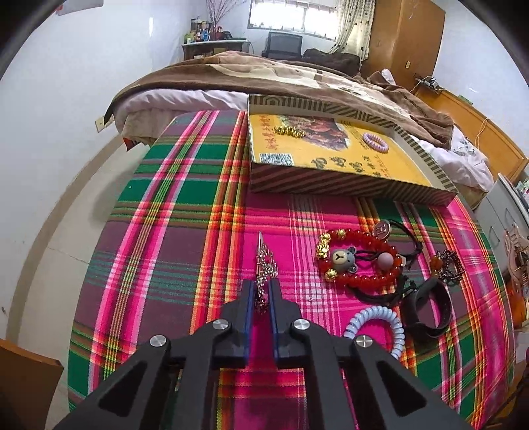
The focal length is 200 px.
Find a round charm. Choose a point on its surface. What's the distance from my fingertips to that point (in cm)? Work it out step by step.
Where the fingertips would meet: pixel (261, 284), depth ≈ 13.1 cm
Round charm: pixel (342, 259), depth ≈ 14.4 cm
Forward = object depth − fingertip depth = 14.4 − 13.1 = 1.3 cm
Right of the fingertips ≈ 6.1 cm
Down from the fingertips ≈ -1.4 cm
Total distance = √(forward² + right² + down²) = √(1.3² + 6.1² + (-1.4)²) = 6.4 cm
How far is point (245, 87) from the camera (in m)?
0.552
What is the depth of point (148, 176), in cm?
20.0
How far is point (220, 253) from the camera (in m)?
0.152
